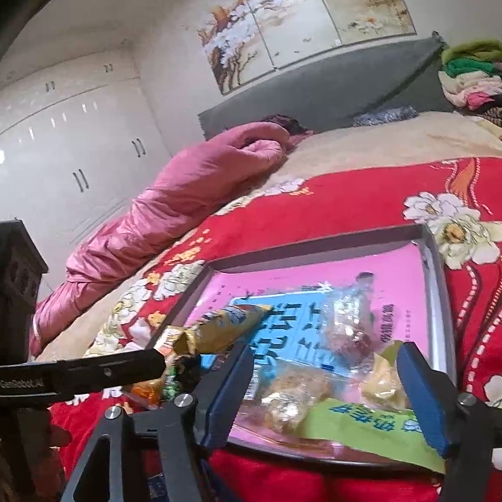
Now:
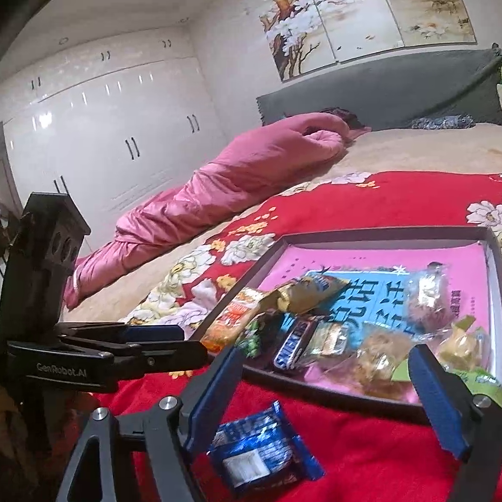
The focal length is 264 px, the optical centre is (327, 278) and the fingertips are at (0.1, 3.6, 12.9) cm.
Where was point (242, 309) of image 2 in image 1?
[167, 350]
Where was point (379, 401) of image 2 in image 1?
[293, 453]
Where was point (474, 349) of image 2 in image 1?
[401, 387]
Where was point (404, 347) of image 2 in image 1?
[320, 387]
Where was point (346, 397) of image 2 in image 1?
[259, 449]
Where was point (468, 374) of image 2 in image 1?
[396, 417]
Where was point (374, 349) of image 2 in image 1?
[282, 395]
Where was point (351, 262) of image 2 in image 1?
[275, 284]
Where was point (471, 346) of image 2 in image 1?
[397, 383]
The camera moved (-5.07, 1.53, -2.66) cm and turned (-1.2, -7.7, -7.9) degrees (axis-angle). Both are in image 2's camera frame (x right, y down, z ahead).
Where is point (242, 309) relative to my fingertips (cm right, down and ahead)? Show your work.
In image 1: (167, 350)
Lens distortion: too large to triangulate
Depth by eye ≈ 28.1 cm
Right of the camera ≈ -9.3 cm
Down from the camera ≈ 3.5 cm
Offset = (right, down, depth) - fingertips = (-9.3, 3.5, 28.1) - (0.1, 3.6, 12.9) = (-9.4, -0.1, 15.2) cm
Would closing now pinch that exact spot? no
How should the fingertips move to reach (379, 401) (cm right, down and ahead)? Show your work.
In image 1: (293, 453)
Lens distortion: too large to triangulate
Depth by eye ≈ 15.1 cm
Right of the camera ≈ 3.3 cm
Down from the camera ≈ 7.8 cm
Offset = (right, down, depth) - fingertips = (3.3, 7.8, 15.1) - (0.1, 3.6, 12.9) = (3.2, 4.2, 2.2) cm
Would closing now pinch that exact spot? no
